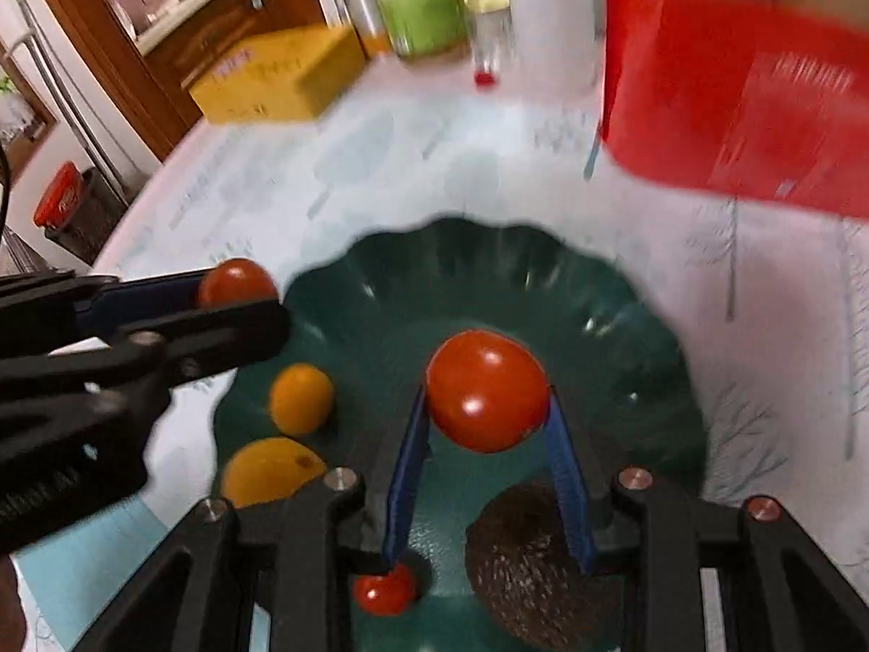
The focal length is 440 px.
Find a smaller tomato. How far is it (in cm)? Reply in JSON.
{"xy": [234, 281], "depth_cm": 12.4}
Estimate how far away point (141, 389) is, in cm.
6.2
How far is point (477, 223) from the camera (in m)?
0.230
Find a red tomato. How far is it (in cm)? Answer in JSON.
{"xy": [485, 388], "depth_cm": 10.5}
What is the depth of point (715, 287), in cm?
21.7
